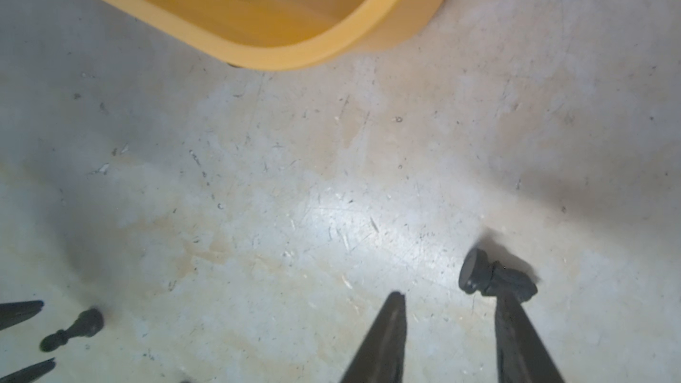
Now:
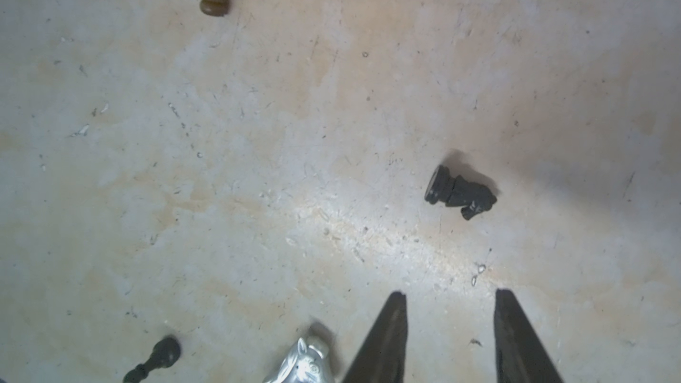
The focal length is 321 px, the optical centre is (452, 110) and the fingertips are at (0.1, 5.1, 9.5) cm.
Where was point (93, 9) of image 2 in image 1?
[114, 46]
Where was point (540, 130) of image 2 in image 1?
[590, 219]
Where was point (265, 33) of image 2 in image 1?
[292, 87]
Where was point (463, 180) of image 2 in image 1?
[501, 267]
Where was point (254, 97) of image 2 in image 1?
[279, 152]
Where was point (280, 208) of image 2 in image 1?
[303, 270]
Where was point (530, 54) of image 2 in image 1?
[584, 136]
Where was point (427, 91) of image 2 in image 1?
[465, 164]
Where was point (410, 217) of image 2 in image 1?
[439, 294]
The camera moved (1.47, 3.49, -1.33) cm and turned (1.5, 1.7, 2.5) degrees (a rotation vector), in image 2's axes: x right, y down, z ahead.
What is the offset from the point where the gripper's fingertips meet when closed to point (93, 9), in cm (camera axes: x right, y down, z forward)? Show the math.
In image 1: (114, 46)
Lens distortion: small
With the camera's turn undone = (114, 46) rotated by (-1.5, -1.7, -2.5) degrees = (92, 68)
Disparity in y = 68 − 9 = 59 px
Pixels from centre = 68 − 110 = -42 px
Depth = (focal length × move down − pixels from centre × move ahead) / disparity = (321 × 3.49 − (-42) × (-1.33)) / 59 = (1120.29 − 55.86) / 59 = 1064.43 / 59 = 18.0 cm
Right of the camera ≈ -20.2 cm
Down from the camera ≈ -5.4 cm
From the fingertips = (right, down, depth) − fingertips = (-20.2, -5.4, 18.0) − (0.1, 5.1, 9.5) = (-20.3, -10.5, 8.5) cm
Between the fingers? no
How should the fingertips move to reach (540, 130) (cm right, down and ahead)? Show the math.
In image 1: (590, 219)
Lens distortion: small
With the camera's turn undone = (590, 219) rotated by (-1.5, -1.7, -2.5) degrees = (585, 221)
Disparity in y = 221 − 130 = 91 px
Pixels from centre = 221 − 110 = 111 px
Depth = (focal length × move down − pixels from centre × move ahead) / disparity = (321 × 3.49 − 111 × (-1.33)) / 91 = (1120.29 − (-147.63)) / 91 = 1267.92 / 91 = 13.9 cm
Right of the camera = (x − centre x) × depth / focal length = (540 − 452) × 13.9 / 321 = 3.8 cm
Down from the camera = (y − centre y) × depth / focal length = (130 − 110) × 13.9 / 321 = 0.9 cm
From the fingertips = (right, down, depth) − fingertips = (3.8, 0.9, 13.9) − (0.1, 5.1, 9.5) = (3.7, -4.2, 4.4) cm
Between the fingers? no
